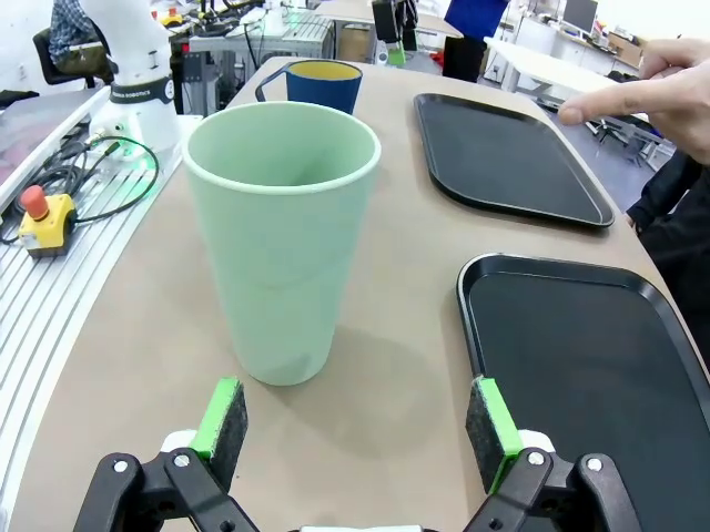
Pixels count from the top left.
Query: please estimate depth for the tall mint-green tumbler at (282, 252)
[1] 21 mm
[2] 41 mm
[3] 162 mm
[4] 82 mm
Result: 3
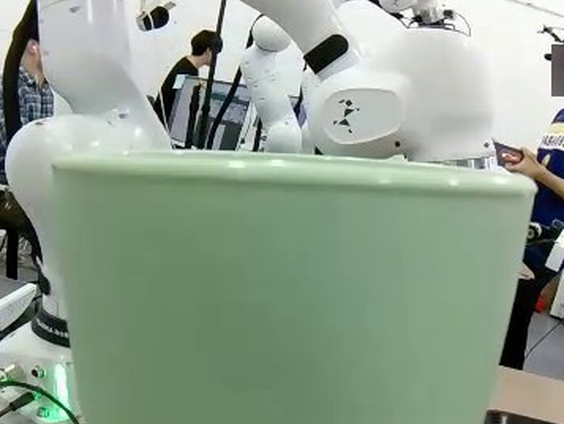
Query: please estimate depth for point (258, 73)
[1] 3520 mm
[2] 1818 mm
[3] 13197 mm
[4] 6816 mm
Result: 2
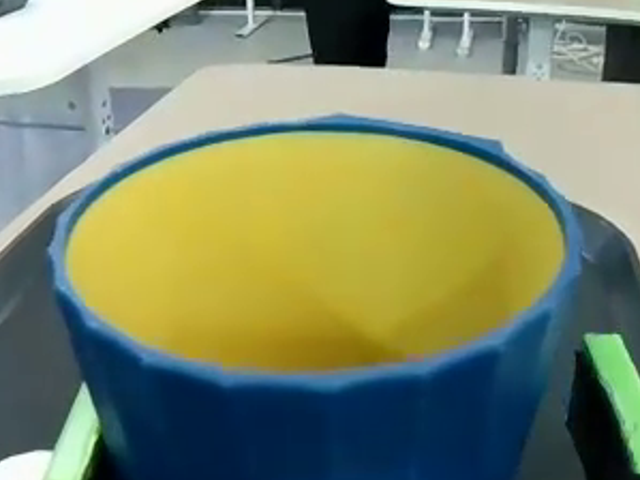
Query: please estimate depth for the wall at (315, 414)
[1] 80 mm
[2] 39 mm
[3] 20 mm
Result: 1
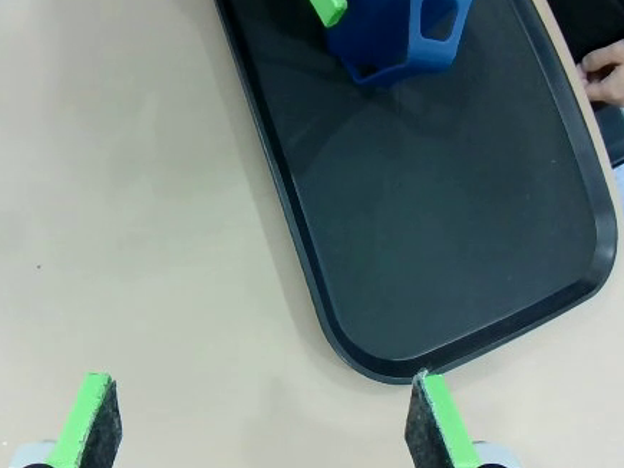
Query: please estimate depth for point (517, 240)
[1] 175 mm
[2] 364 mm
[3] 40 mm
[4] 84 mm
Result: 2
